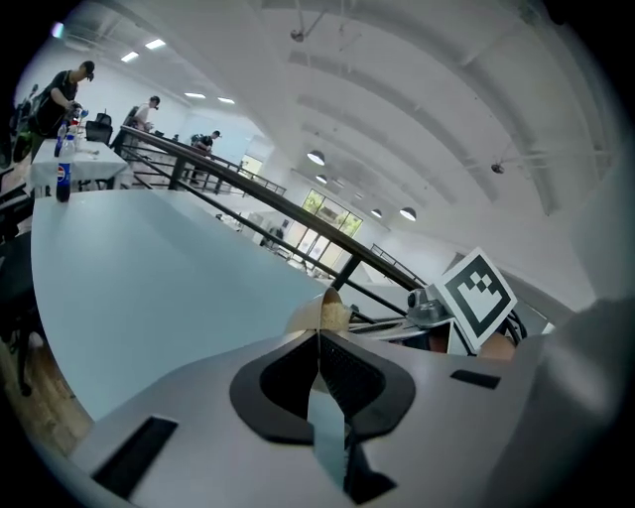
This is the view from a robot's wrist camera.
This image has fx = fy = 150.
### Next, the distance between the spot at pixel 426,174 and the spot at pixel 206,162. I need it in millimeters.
I get 4792 millimeters.

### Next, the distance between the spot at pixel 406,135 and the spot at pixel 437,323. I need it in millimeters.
I get 4258 millimeters.

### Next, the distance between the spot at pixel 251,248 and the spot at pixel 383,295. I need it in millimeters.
I get 2492 millimeters.

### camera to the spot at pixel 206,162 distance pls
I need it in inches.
It's 29.6 inches away.

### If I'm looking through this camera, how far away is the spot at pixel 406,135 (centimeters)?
Roughly 259.5 centimeters.

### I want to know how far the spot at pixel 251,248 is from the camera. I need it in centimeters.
I'd estimate 69.7 centimeters.

